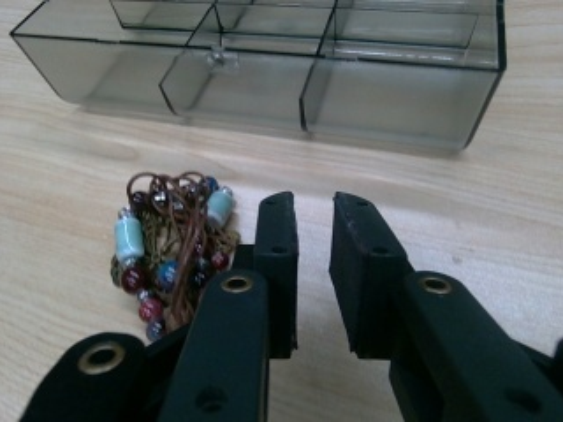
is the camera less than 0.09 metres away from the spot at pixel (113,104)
no
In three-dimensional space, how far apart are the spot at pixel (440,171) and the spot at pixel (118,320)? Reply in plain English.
The estimated distance from the spot at pixel (118,320) to the spot at pixel (440,171) is 129 millimetres.
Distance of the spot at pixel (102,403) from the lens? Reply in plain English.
Relative to the camera, the spot at pixel (102,403) sits at a depth of 49 millimetres.
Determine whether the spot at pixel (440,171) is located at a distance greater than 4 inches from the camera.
yes
